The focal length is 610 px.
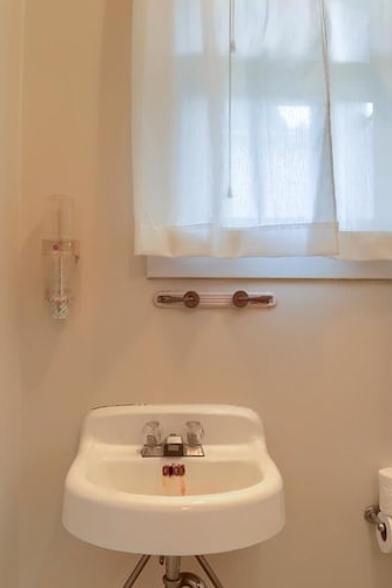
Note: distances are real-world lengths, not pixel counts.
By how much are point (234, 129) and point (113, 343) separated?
64 centimetres

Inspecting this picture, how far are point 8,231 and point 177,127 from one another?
495 mm

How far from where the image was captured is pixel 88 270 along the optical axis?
1.63 meters

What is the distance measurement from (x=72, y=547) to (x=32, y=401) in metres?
0.40

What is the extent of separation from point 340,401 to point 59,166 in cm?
99

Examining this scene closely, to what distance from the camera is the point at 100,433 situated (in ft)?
5.15

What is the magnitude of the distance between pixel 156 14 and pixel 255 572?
148cm

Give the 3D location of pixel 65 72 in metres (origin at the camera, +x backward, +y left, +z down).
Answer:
(-1.62, 0.35, -0.60)

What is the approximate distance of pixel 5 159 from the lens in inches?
58.4

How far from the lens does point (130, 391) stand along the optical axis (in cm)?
164

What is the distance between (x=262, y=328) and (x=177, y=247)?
0.33 m

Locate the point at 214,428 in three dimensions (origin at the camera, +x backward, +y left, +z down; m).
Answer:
(-1.57, -0.05, 0.34)

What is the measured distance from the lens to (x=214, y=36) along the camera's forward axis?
1487 millimetres

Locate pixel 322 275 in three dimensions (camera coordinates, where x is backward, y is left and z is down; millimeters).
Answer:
(-1630, -343, -52)

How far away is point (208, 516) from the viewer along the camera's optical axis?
116cm

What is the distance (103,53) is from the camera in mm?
1625

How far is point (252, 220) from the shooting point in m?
1.50

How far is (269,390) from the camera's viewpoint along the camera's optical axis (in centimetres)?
165
